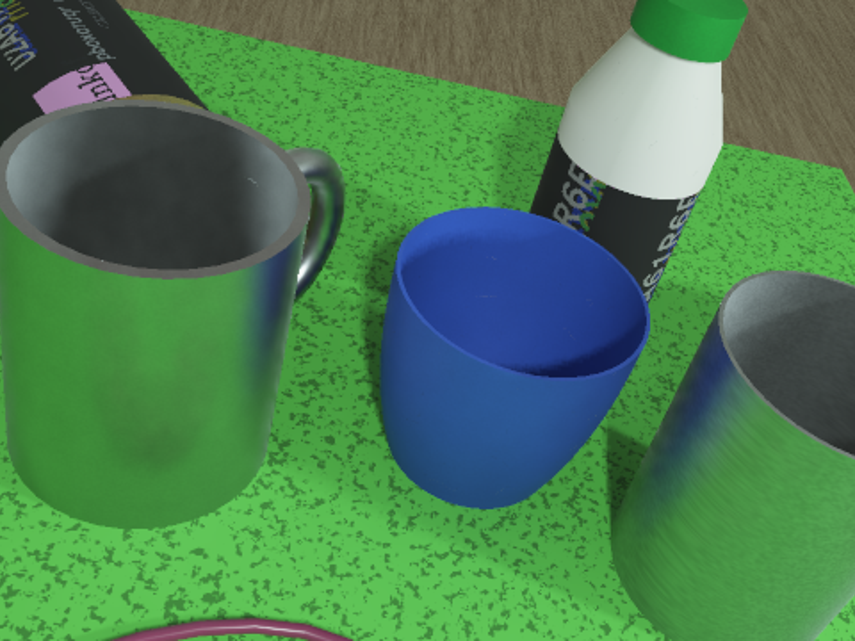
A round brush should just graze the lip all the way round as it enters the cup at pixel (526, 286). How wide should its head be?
0.07 m
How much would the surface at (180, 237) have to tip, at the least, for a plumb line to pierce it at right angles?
90 deg
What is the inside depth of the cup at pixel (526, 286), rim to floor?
0.06 m
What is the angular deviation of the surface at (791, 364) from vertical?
1 deg
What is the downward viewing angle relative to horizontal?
40 deg
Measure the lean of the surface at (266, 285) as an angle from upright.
0 deg
